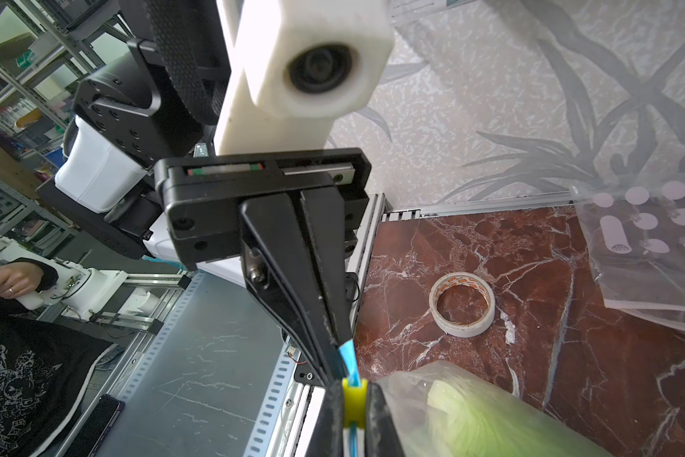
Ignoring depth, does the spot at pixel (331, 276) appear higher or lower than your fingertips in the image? higher
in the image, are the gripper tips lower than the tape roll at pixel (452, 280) yes
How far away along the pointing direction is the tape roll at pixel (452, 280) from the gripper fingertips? roughly 307 millimetres
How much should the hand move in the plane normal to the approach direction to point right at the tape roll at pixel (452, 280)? right: 162 millimetres and down: 162 millimetres
